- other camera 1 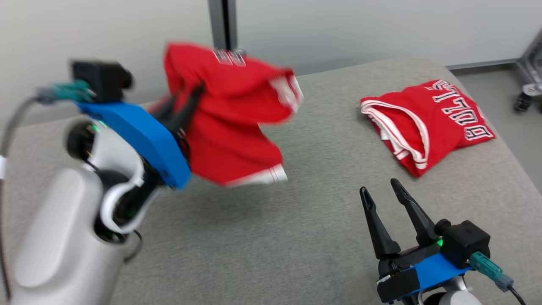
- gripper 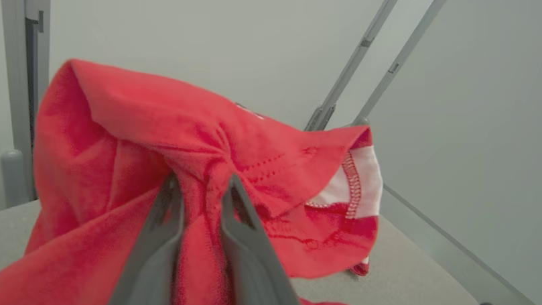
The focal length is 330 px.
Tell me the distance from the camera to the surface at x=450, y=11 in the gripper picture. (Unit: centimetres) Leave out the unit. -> 92
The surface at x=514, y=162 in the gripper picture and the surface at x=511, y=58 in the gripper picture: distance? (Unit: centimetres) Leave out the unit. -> 25
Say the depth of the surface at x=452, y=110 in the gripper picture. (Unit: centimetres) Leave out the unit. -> 95
